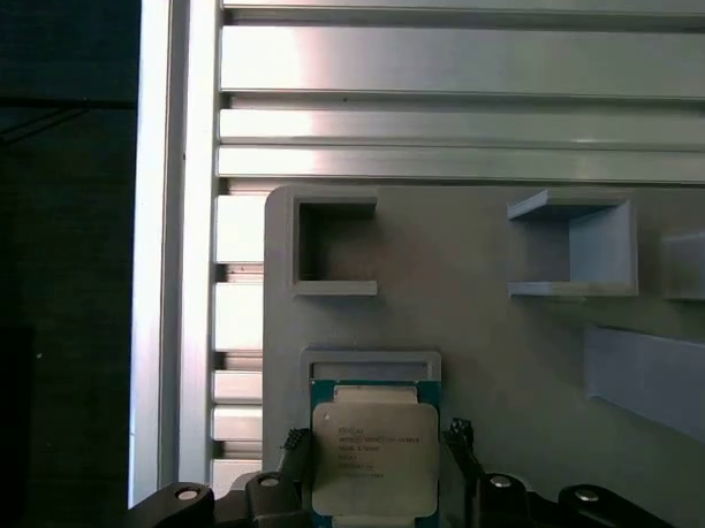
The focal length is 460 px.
between the plate at (487,365) and point (316,460) which is further from camera
1. the plate at (487,365)
2. point (316,460)
-> 1. the plate at (487,365)
Looking at this photo, what's the depth of the cpu at (376,464)?
1. 26.1 centimetres
2. 8.9 centimetres
3. 5.2 centimetres
4. 15.2 centimetres
-> 4. 15.2 centimetres
What is the Euclidean distance between the cpu at (376,464) and the plate at (487,365)?
1. 3.8 centimetres
2. 7.4 centimetres
-> 2. 7.4 centimetres
Need to know the nearer one: point (664,114) or point (426,466).
1. point (664,114)
2. point (426,466)
-> 2. point (426,466)
depth of point (567,361)
1. 20.0 centimetres
2. 10.2 centimetres
-> 1. 20.0 centimetres
What's the range from the camera to point (530,277)?
1. 40.8 centimetres
2. 14.2 centimetres
3. 20.2 centimetres
4. 28.7 centimetres
-> 3. 20.2 centimetres
If I'm looking through this camera, how far away is point (142,194)?
1. 20.7 centimetres
2. 12.9 centimetres
-> 1. 20.7 centimetres
